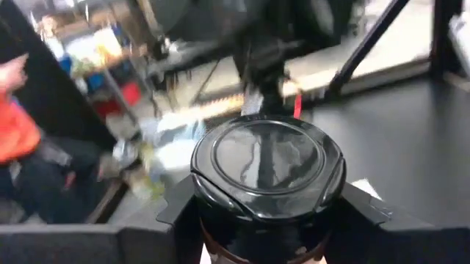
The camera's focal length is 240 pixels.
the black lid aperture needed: 4.5 cm
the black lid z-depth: 7.3 cm
